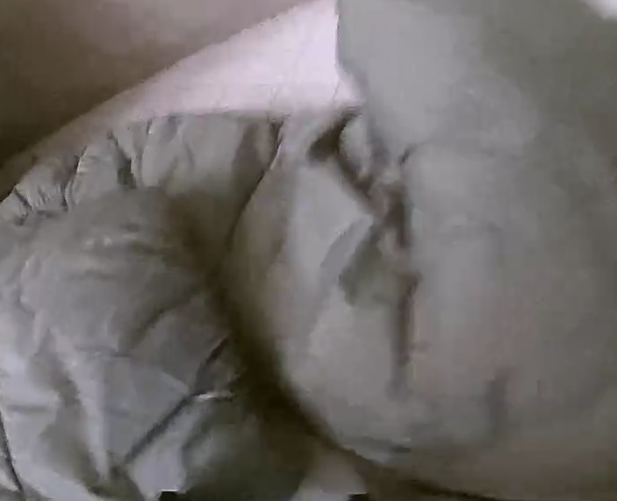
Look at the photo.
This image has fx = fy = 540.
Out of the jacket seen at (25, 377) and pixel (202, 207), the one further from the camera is pixel (202, 207).
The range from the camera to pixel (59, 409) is 12.8 centimetres.
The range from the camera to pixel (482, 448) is 11.1 centimetres.
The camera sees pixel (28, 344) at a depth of 14.1 centimetres.
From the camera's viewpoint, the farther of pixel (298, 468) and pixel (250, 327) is pixel (250, 327).
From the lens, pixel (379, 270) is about 14.1 centimetres away.
